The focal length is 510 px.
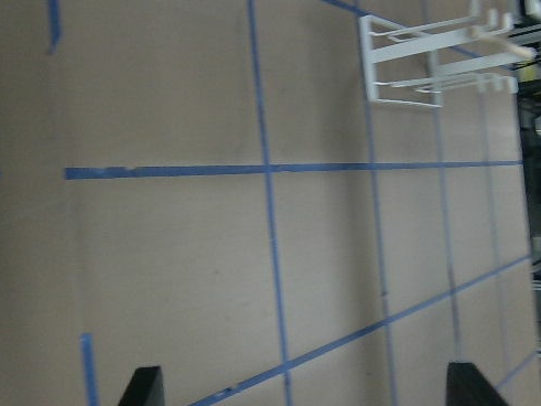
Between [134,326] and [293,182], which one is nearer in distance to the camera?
[134,326]

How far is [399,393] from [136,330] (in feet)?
1.164

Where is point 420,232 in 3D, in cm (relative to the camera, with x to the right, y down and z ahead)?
(19.1, 3.7, 65.4)

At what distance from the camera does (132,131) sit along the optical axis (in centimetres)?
43.7

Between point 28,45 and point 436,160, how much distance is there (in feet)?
1.658

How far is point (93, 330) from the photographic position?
422 millimetres

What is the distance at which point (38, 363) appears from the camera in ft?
1.310

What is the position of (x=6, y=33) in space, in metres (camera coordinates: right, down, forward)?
(-0.200, -0.128, 0.381)

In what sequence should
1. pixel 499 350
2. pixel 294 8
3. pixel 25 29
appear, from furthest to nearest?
pixel 499 350 > pixel 294 8 > pixel 25 29

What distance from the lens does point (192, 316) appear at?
0.472 metres

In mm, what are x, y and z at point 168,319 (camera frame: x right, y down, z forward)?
(-92, 104, 459)

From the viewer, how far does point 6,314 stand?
0.386 m

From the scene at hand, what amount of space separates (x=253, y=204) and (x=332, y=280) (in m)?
0.133

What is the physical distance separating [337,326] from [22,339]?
1.056 ft

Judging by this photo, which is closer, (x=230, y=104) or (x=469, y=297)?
(x=230, y=104)

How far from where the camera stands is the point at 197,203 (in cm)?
47.2

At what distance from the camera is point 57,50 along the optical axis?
0.402 meters

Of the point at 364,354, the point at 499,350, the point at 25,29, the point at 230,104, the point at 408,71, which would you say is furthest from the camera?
the point at 499,350

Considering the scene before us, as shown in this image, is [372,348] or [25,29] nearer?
[25,29]

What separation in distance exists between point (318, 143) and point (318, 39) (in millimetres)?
113

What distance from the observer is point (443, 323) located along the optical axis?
2.240ft

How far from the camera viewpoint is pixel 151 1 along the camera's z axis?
0.444 metres

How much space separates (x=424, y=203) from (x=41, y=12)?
487 millimetres
